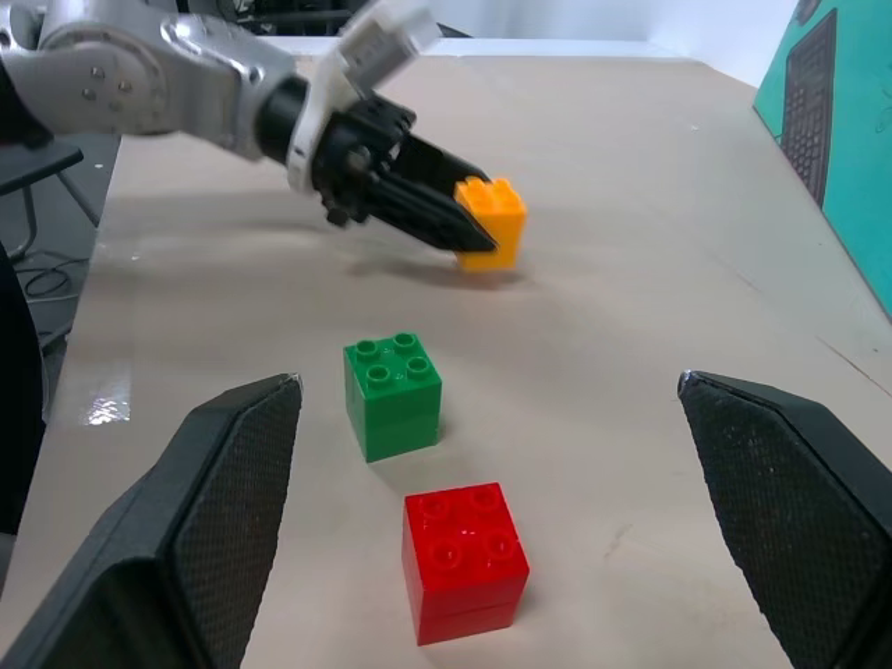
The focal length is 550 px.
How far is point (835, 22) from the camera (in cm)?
46.9
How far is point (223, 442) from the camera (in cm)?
7.1
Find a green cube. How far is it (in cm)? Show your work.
Location: (392, 379)
Edge pixels: (379, 340), (409, 450)
Span in pixels = sqrt((409 - 379)**2 + (450 - 340)**2) = 114 px
Physical span ~ 4.6 cm
Distance from the camera = focal length * physical span / span in pixels = 550 * 4.6 / 114 = 22.2 cm
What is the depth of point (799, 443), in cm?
7.1
